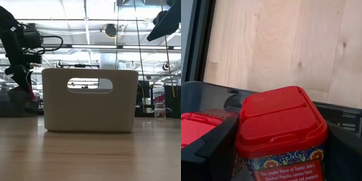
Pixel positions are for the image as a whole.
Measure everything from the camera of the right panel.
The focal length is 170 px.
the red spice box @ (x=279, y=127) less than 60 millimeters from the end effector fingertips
yep
